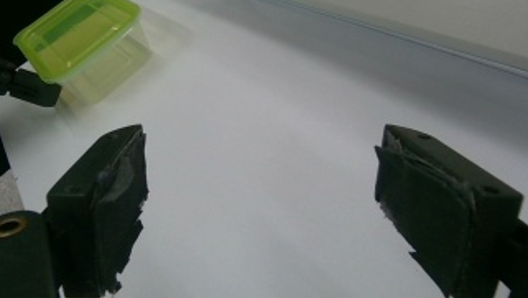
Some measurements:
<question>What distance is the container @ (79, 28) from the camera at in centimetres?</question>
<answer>The camera is 38.2 cm from the container @ (79, 28).</answer>
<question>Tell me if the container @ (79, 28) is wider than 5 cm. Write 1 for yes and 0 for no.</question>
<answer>1</answer>
